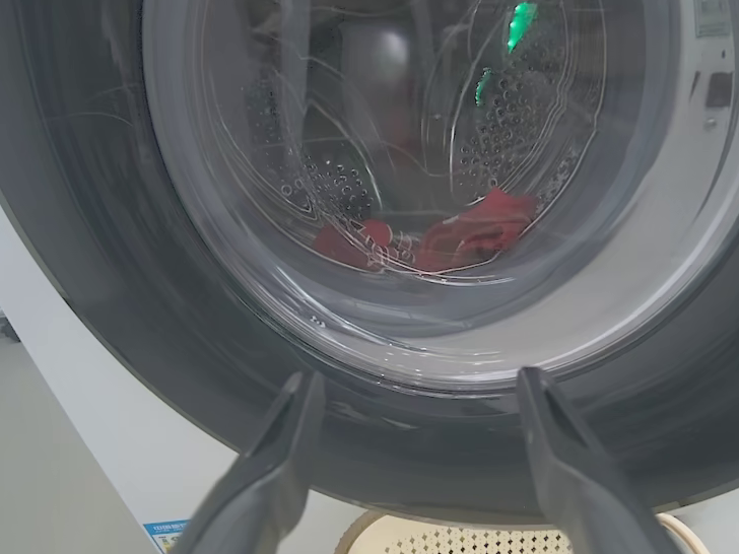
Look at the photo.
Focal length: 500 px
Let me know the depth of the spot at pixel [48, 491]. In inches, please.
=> 26 in.
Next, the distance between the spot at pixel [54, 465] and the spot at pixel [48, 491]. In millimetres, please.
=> 47 mm.
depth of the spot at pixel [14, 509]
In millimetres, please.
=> 630 mm.
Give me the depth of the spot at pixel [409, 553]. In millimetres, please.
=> 421 mm.
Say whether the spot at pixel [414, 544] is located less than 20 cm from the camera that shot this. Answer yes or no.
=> No.
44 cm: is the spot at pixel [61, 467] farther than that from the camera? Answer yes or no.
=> Yes.
